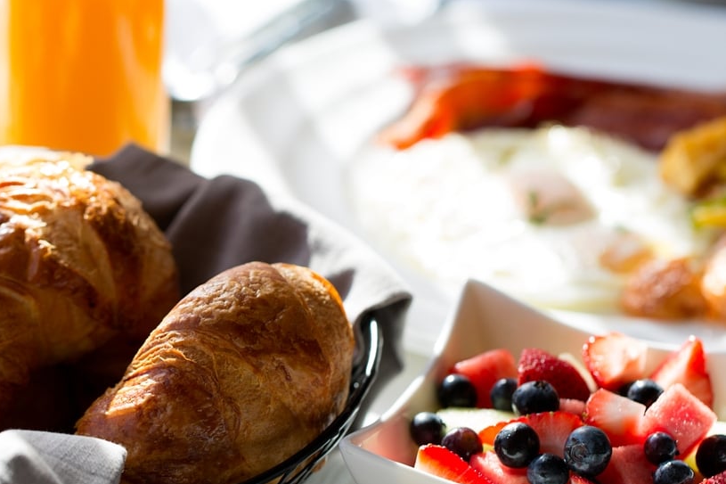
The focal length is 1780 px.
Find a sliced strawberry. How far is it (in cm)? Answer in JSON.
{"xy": [452, 468], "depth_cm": 50.0}
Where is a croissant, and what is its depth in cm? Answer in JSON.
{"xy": [229, 385], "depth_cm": 49.1}
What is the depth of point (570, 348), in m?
0.580
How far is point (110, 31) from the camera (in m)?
0.733
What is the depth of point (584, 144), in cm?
91.3
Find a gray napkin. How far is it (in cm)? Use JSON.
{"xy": [261, 236], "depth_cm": 59.5}
